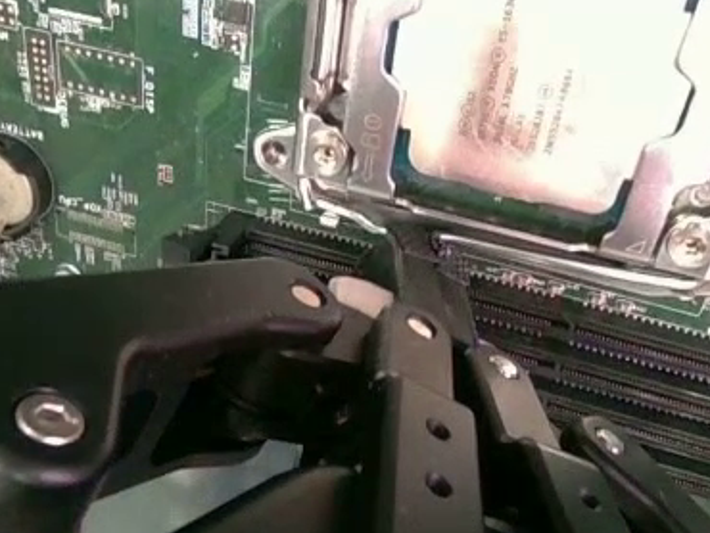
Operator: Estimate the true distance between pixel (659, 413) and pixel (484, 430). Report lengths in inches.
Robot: 2.7 in or so.
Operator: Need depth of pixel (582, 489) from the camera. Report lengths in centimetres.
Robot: It's about 9.4 cm away.
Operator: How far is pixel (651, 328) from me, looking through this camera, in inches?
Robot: Estimated at 6.0 in.
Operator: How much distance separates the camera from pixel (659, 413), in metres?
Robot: Roughly 0.159 m.
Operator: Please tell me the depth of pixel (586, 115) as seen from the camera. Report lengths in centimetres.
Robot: It's about 12.9 cm away.
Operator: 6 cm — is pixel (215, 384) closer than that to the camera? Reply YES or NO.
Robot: NO
